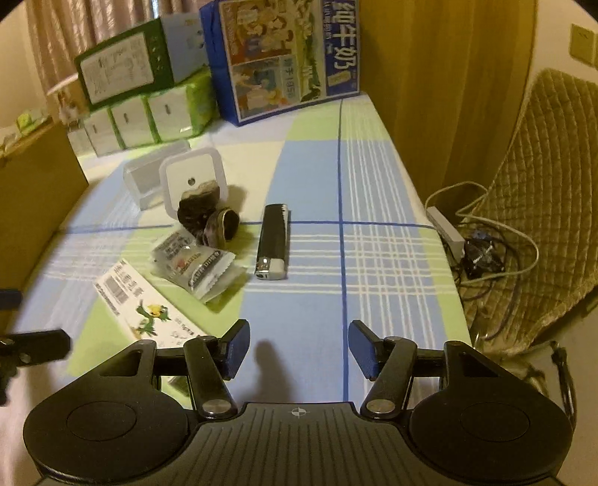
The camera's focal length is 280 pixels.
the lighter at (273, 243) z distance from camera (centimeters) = 23.5
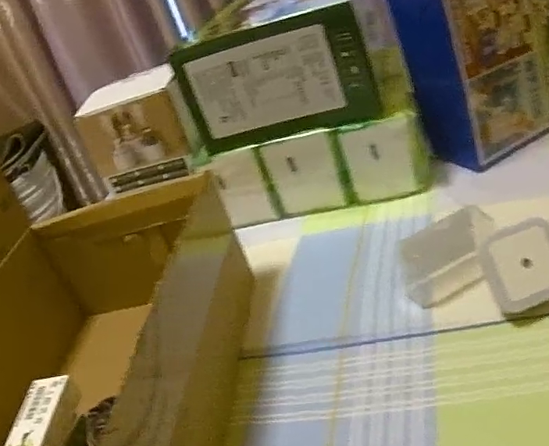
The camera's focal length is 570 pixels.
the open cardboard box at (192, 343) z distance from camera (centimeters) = 41.3
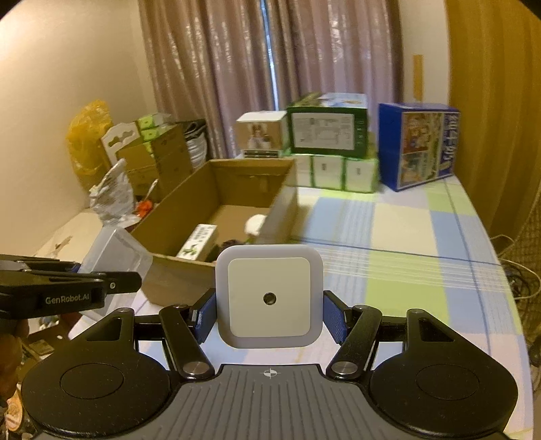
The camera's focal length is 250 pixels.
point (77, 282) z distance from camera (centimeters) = 12.0
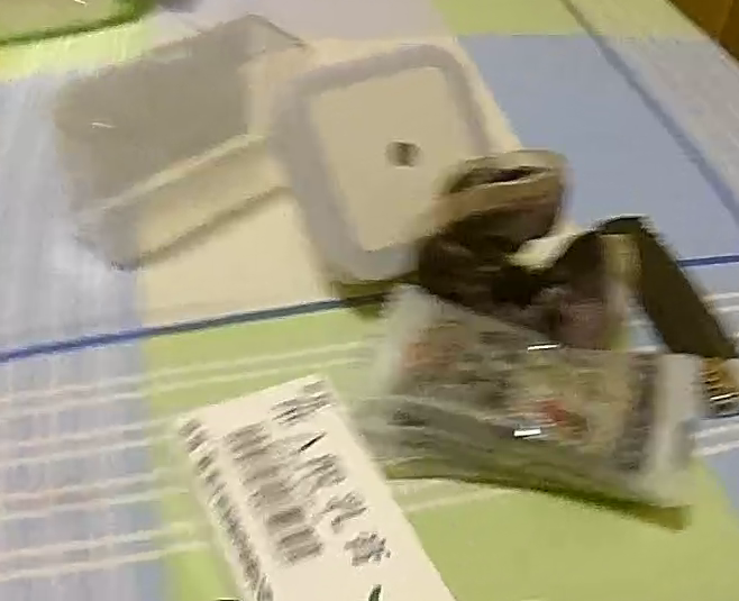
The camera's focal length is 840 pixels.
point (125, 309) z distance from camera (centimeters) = 25.3
